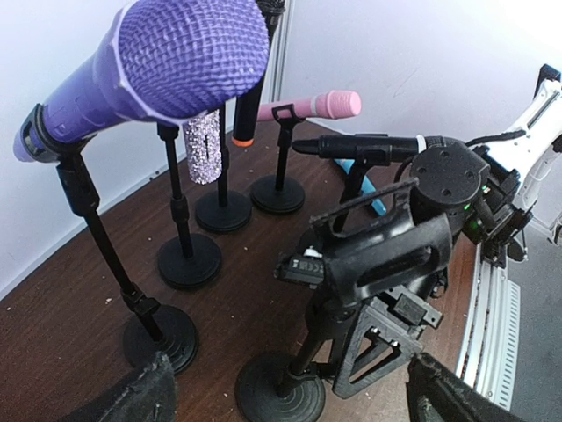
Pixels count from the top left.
Prompt: Would a small leftward shift of the gripper, as seen by the wrist camera, take it toward or away from the black microphone located at (242,105)?
Response: toward

Prompt: Which half of a mirrored copy of this photo contains the part of the black stand located at (190,258), right or left?
Response: right

